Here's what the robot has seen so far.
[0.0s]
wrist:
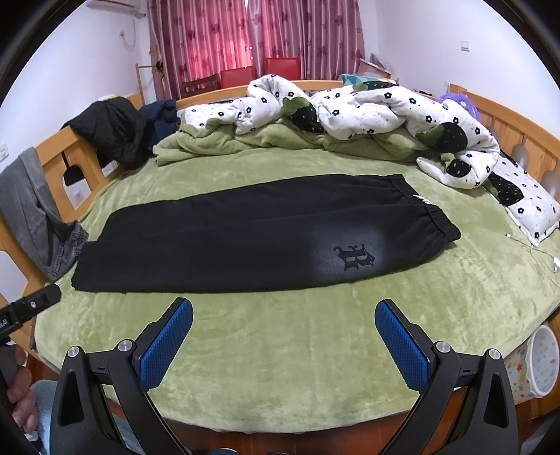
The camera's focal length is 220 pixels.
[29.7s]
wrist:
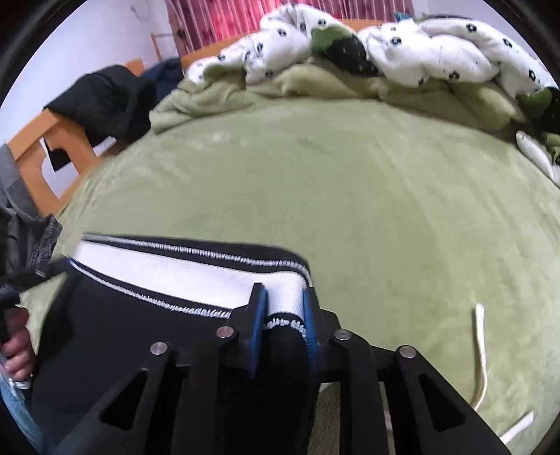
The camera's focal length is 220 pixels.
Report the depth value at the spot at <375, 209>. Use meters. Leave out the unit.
0.195
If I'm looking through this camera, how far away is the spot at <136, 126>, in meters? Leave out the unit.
0.644
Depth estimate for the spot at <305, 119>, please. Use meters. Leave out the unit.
0.372
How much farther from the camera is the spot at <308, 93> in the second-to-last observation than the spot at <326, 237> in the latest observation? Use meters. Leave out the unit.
0.725
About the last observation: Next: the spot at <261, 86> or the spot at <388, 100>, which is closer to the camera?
spot at <388, 100>
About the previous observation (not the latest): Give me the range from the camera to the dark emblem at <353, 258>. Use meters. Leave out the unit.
0.370
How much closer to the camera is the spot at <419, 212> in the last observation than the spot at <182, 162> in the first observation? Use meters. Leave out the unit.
0.649
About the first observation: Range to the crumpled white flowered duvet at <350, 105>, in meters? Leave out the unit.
0.634
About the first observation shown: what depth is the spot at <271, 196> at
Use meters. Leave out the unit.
0.551
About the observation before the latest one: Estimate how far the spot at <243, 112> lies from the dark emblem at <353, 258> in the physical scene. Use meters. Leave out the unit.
0.706
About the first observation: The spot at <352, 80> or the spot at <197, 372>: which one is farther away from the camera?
spot at <352, 80>
